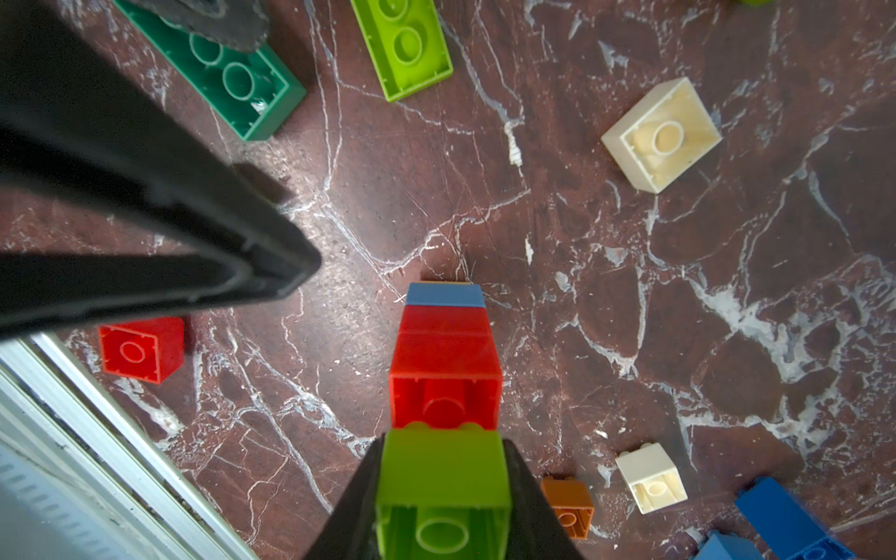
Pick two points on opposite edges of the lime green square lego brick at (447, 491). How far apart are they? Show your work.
True span ≈ 3.1 cm
Edges: (376, 491), (509, 491)
Span in the image = 509 − 376 = 133 px
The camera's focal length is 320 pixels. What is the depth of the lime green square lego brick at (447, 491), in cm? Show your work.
Distance from the camera = focal length × true span / span in the image = 320 × 3.1 / 133 = 7.5 cm
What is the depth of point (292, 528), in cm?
26.4
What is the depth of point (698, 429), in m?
0.223
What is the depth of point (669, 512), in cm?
25.4
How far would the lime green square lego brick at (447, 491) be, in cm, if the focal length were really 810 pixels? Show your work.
Distance from the camera = focal length × true span / span in the image = 810 × 3.1 / 133 = 18.9 cm
